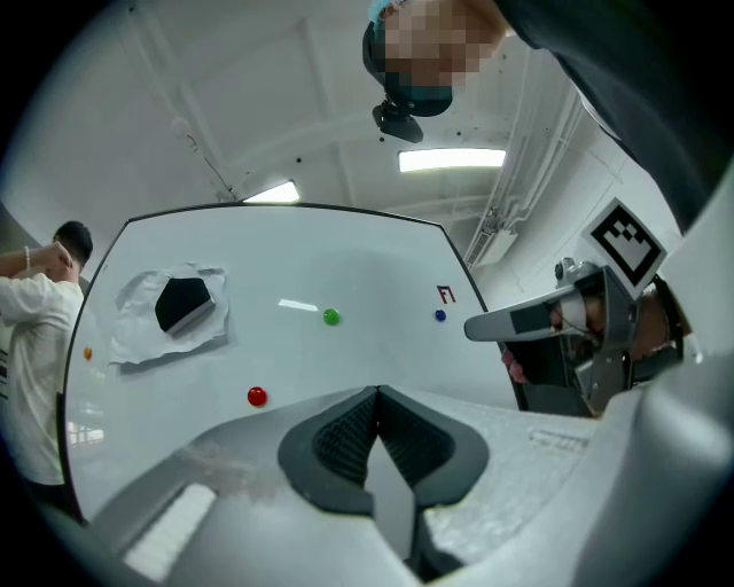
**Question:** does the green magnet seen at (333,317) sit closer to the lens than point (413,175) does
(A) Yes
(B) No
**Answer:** (A) Yes

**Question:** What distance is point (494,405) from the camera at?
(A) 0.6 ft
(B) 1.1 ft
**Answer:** (B) 1.1 ft

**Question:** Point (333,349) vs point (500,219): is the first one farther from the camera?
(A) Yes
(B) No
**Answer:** (B) No

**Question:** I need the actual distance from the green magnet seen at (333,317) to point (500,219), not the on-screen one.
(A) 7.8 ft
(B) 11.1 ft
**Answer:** (B) 11.1 ft

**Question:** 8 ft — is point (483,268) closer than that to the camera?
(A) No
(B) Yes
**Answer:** (A) No

